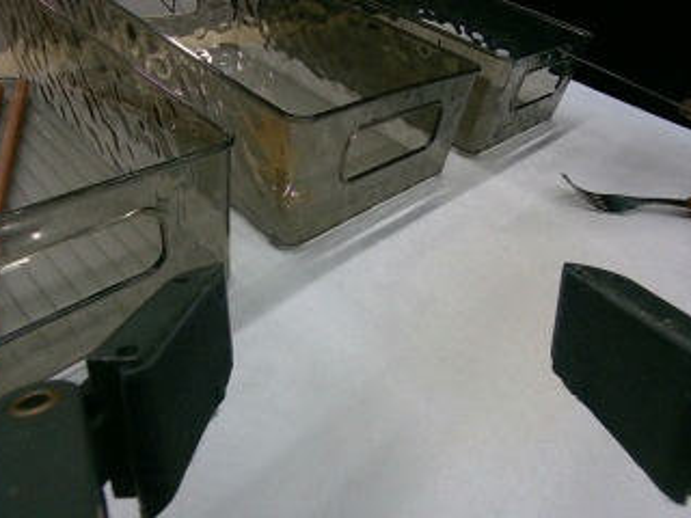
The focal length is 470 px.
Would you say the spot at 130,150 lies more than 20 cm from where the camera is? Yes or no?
yes
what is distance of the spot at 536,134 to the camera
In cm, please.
41
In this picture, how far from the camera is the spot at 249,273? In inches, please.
9
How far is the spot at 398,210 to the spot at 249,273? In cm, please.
11
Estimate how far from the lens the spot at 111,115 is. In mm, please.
249
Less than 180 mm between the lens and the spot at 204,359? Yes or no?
yes
